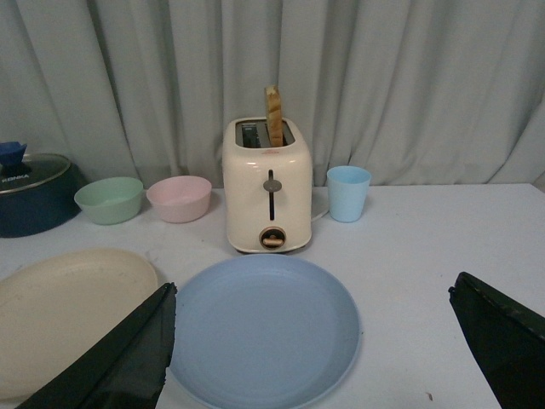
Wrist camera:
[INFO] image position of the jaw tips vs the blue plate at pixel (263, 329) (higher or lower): higher
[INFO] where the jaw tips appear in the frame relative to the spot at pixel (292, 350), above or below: above
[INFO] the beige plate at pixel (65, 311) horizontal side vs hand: left
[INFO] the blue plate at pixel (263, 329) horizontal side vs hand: left
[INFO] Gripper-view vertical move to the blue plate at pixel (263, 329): down
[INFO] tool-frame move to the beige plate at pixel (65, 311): left 27.1 cm, then down 25.5 cm, then forward 22.5 cm
